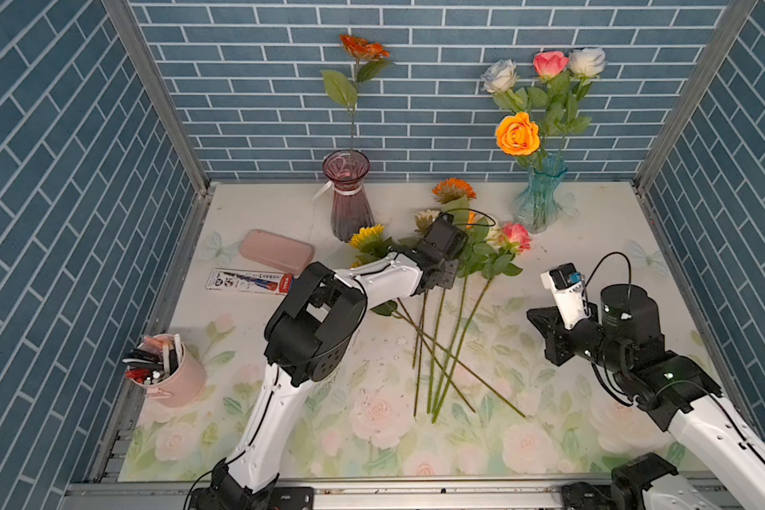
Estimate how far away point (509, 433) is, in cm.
83.7
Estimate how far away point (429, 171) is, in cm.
125.1
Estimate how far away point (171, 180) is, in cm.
112.9
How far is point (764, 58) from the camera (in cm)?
86.6
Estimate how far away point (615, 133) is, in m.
1.16
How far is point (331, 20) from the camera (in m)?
0.93
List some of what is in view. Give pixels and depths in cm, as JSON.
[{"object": "orange yellow rose", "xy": [516, 134], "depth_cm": 82.7}, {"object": "pink rose tall", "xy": [556, 101], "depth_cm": 97.0}, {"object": "purple glass vase", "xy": [348, 168], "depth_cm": 101.1}, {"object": "pink rose small", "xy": [515, 238], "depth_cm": 106.6}, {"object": "pink pen cup", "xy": [174, 372], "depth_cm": 78.9}, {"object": "blue glass vase", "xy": [537, 207], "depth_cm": 108.3}]
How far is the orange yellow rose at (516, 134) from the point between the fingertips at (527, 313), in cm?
31.5
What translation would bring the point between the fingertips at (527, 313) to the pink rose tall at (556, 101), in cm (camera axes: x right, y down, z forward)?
10.5, -40.9, 17.4
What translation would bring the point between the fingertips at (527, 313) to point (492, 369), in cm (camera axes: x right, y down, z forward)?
-3.8, 13.4, 11.9
